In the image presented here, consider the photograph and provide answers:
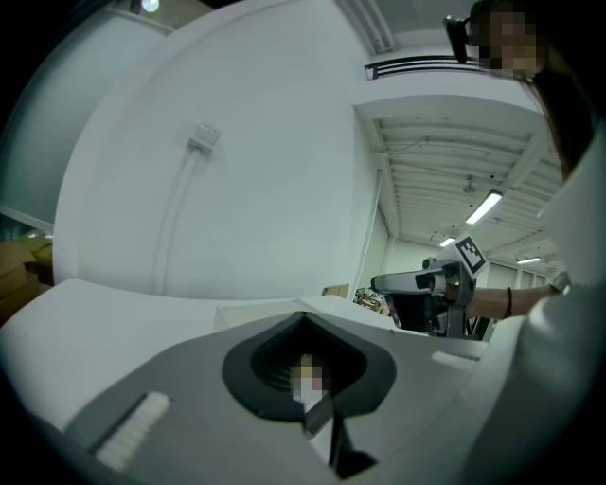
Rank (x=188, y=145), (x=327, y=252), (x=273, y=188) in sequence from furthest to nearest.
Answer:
1. (x=327, y=252)
2. (x=273, y=188)
3. (x=188, y=145)

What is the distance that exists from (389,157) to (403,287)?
2.565 metres

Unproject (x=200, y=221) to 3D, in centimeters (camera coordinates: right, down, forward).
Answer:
(-34.3, -6.9, 41.7)

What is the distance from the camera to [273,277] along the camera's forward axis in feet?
2.360

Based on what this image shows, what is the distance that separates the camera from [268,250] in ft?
2.191

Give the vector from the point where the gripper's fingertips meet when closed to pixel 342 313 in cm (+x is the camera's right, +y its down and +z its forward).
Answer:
(17.1, 26.8, 48.0)

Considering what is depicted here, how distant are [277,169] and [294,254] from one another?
462 mm

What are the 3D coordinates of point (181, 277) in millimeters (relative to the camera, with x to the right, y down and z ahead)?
(-407, 119, 388)

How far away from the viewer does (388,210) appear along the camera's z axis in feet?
10.829

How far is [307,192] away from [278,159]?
10.25 inches

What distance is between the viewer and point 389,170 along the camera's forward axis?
6.846ft

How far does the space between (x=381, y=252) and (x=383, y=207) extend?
5.883 ft

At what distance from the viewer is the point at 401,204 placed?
10.180 feet

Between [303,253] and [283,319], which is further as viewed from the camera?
[303,253]

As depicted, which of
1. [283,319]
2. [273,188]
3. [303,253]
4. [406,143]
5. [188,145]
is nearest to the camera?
[283,319]

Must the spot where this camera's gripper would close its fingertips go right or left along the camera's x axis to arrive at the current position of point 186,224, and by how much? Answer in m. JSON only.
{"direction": "left", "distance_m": 0.381}

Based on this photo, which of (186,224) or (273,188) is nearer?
(186,224)

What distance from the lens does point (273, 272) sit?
0.714 meters

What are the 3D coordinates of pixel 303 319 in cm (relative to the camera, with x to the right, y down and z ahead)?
(0.1, 5.9, 10.0)

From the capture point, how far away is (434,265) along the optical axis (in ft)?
0.606

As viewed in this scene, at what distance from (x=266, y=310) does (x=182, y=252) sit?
34.0 centimetres

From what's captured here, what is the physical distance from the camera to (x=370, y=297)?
2.334m

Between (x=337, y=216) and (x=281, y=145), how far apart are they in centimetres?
71.6

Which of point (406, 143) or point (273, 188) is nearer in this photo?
point (273, 188)

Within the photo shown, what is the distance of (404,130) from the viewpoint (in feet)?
4.259

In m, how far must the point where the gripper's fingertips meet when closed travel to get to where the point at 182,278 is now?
0.505

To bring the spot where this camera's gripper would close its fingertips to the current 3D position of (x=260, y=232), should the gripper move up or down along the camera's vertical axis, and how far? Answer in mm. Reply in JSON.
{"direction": "up", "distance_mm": 94}
